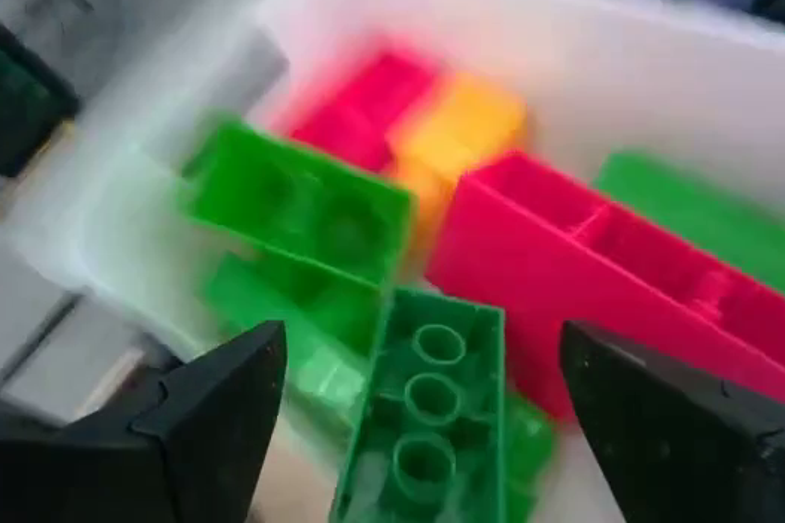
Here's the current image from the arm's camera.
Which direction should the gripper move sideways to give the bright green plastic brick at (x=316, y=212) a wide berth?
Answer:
Right
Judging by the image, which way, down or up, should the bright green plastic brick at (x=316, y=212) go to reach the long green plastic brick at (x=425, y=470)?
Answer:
Down
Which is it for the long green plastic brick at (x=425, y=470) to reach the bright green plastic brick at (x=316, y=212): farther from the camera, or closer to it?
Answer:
Farther
